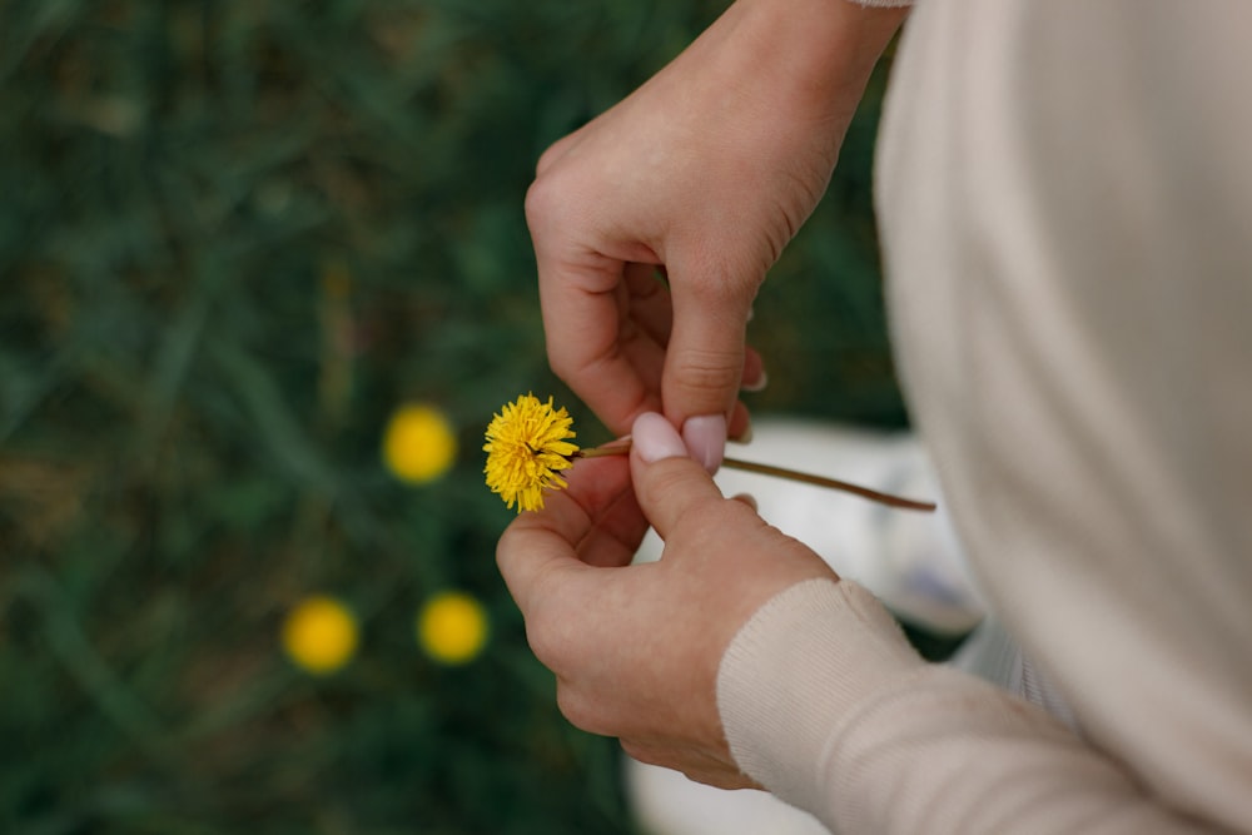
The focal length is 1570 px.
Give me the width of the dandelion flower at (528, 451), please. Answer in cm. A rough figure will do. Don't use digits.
four centimetres
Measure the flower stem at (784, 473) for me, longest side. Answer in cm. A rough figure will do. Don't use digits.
thirteen centimetres
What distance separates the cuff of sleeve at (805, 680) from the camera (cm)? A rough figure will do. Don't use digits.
forty-three centimetres
